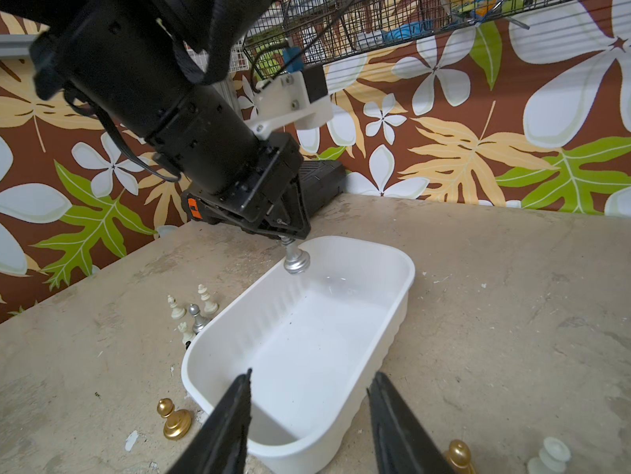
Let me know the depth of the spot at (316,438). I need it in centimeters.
17.2 centimeters
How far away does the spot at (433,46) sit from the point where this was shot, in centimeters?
48.0 centimeters
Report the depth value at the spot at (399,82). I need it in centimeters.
54.0 centimeters
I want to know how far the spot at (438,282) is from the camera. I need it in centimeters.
36.3 centimeters
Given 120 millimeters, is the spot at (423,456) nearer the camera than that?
yes
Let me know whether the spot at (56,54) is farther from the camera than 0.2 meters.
no
